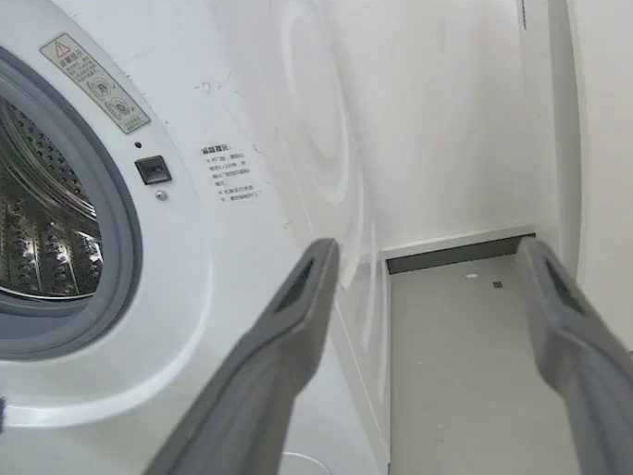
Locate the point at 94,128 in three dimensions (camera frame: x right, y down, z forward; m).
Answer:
(-0.169, -0.086, 0.397)

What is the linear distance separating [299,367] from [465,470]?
1.972ft

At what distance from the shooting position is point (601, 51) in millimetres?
408

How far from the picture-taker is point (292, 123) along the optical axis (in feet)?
1.49

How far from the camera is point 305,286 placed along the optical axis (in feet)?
0.32

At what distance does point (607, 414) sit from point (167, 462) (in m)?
0.06

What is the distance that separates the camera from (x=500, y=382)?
675 millimetres

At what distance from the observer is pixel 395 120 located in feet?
2.79

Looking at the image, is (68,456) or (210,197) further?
(68,456)

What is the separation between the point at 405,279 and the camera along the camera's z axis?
3.259 ft

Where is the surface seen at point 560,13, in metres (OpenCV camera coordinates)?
(0.255, -0.240, 0.436)

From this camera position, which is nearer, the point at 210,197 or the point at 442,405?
the point at 210,197

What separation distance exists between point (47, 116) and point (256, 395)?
390 mm

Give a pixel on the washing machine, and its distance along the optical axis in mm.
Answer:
(228,174), 374 mm

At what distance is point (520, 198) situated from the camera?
2.867 ft

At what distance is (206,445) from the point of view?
0.07 m

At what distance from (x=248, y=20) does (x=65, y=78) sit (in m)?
0.14
